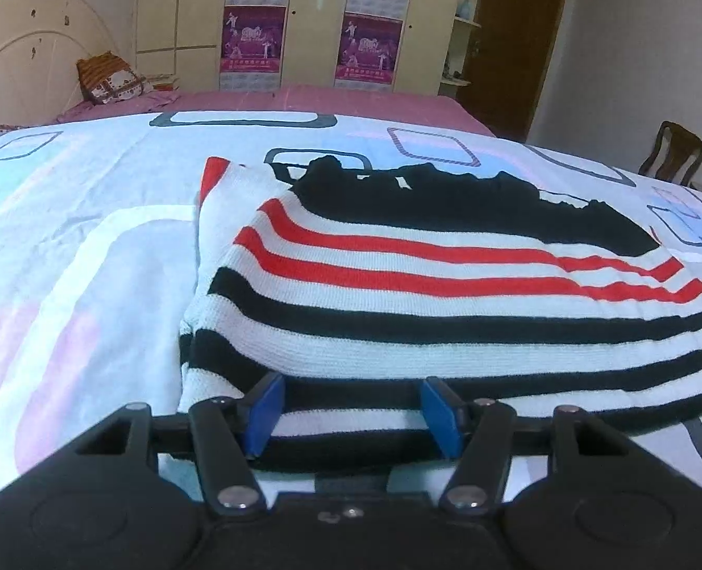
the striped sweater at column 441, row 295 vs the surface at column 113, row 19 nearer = The striped sweater at column 441, row 295
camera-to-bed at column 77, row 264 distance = 19 cm
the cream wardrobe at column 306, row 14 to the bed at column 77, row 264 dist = 246 cm
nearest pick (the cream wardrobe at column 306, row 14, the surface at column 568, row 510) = The surface at column 568, row 510
